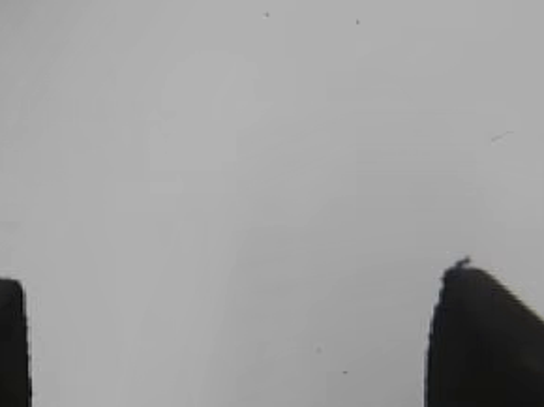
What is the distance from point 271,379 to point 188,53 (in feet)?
0.538

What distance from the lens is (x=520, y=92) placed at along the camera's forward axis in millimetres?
417

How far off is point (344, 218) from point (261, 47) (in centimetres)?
10.0

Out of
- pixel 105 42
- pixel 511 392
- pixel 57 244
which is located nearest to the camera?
pixel 511 392

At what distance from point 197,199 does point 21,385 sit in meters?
0.270

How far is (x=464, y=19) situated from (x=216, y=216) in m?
0.159

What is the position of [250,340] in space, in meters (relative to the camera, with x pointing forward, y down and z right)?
(0.354, 0.052, -0.008)

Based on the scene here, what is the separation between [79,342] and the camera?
0.352 meters

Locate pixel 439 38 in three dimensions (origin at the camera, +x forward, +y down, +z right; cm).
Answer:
(43.4, -7.8, 7.9)

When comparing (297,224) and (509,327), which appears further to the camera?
(297,224)

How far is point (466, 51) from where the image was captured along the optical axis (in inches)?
16.92

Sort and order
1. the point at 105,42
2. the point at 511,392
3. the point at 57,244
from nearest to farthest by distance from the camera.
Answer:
1. the point at 511,392
2. the point at 57,244
3. the point at 105,42

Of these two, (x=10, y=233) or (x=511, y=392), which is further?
(x=10, y=233)

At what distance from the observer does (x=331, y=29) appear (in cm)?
43.7

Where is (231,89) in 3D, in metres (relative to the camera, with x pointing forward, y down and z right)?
(0.417, -0.052, -0.018)

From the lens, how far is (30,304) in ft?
1.181

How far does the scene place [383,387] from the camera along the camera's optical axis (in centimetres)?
34.5

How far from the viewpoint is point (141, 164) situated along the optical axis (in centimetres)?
39.5

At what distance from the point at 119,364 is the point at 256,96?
0.138 metres

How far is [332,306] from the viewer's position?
361 mm

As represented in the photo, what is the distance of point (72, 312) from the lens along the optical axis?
1.177 ft

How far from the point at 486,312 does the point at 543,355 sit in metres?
0.010
